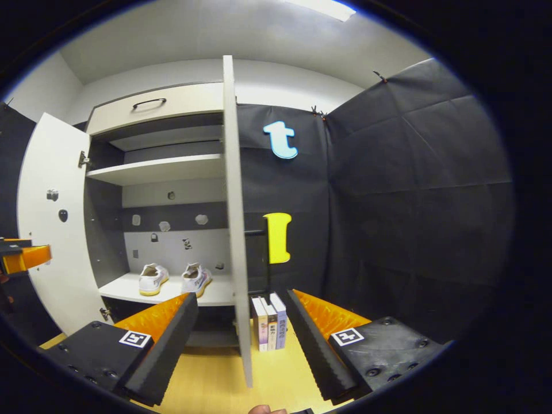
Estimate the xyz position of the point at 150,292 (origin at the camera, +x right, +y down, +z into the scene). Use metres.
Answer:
(-0.352, 0.289, 0.387)

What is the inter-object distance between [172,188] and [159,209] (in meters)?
0.11

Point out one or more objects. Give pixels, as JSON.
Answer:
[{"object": "wooden floor", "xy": [216, 374]}]

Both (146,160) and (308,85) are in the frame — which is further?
(308,85)

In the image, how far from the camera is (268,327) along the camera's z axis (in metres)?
0.48

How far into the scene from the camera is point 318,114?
1.15 meters

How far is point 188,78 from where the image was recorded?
929 millimetres

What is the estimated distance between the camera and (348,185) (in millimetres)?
944

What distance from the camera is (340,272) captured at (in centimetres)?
95.5

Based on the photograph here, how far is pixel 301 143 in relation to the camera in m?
1.07

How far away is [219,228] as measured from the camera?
70.1 centimetres

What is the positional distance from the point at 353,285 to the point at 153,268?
3.059 ft

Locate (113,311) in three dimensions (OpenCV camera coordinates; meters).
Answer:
(-0.535, 0.423, 0.341)

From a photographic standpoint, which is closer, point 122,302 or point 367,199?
point 122,302

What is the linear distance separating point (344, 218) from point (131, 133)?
106.7cm

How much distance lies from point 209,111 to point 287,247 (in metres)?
0.83

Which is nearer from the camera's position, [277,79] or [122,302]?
[122,302]

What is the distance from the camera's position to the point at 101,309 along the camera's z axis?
0.923 feet
